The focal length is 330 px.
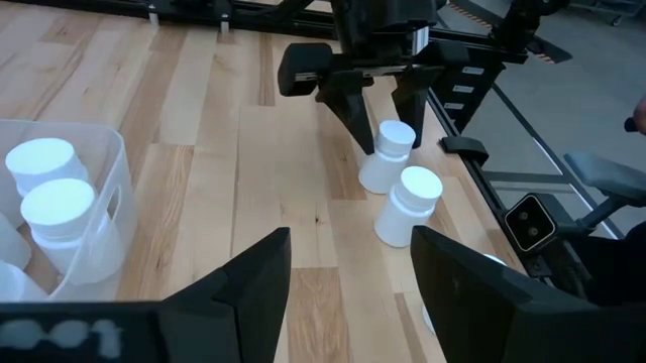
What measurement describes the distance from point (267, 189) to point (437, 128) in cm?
25.9

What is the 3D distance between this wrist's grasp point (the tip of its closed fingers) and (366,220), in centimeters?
21.3

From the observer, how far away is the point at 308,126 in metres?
0.403

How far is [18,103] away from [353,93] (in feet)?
1.158

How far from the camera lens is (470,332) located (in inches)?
2.77

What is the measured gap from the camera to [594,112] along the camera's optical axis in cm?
254.1

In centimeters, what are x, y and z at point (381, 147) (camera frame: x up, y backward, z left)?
(3.5, -31.3, -5.3)

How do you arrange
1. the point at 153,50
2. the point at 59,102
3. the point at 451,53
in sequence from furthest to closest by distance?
1. the point at 153,50
2. the point at 59,102
3. the point at 451,53

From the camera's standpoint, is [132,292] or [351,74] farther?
[351,74]

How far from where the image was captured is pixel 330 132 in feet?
1.324

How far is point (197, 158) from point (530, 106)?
272.4cm

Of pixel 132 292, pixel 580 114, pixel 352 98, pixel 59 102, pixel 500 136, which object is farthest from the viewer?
pixel 580 114

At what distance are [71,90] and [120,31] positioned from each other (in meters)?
0.158

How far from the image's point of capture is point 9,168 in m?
0.199

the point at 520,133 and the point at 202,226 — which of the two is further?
the point at 520,133

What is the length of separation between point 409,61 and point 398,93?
0.037 meters

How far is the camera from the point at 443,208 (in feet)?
1.144

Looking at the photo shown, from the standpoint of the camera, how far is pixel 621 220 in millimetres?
1760

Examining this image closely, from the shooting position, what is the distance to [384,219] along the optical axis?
294 millimetres

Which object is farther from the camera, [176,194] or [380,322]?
[176,194]

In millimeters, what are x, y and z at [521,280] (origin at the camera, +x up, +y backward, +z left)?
(-20, -67, -40)

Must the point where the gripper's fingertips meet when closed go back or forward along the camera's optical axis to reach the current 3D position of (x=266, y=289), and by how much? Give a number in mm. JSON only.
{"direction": "back", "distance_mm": 32}

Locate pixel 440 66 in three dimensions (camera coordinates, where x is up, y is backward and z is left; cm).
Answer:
(11.6, -31.9, -11.3)

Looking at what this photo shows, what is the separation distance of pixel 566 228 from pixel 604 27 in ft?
18.401

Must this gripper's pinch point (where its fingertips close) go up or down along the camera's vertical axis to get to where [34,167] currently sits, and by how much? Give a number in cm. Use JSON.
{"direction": "up", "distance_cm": 3.0}

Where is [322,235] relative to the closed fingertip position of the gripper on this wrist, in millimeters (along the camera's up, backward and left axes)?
(-27, -188, 13)

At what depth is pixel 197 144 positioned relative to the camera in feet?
1.142
